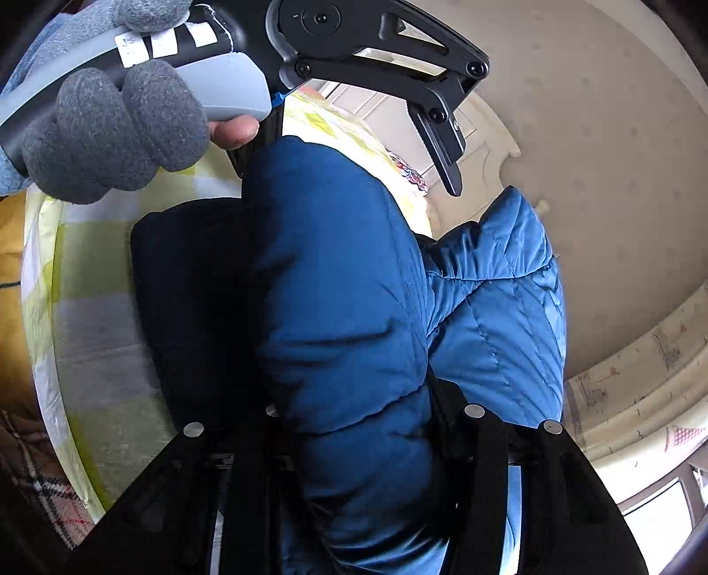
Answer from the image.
(1) Checking: how far is the blue puffer jacket seen at <345, 319> from my camera right now?
Solution: 7.8 cm
(2) Checking: how far is the surface at <489, 106> from my camera right now?
Solution: 101.9 cm
(3) Checking: how far is the surface at <332, 304> from my camera right now?
Solution: 7.7 cm
(4) Checking: how far is the surface at <402, 445> from my camera right now?
Solution: 6.7 cm
(5) Checking: how far is the surface at <178, 413> from my camera right now?
Solution: 10.3 cm
(6) Checking: how far is the surface at <414, 473> from my camera right now?
Solution: 6.2 cm
(7) Verify: the surface at <556, 174> has smaller depth from the camera than the surface at <355, 362>. True or false?
Solution: false
(8) How far is the surface at <402, 445> away from the blue puffer jacket seen at <345, 319>?
Solution: 4.0 cm
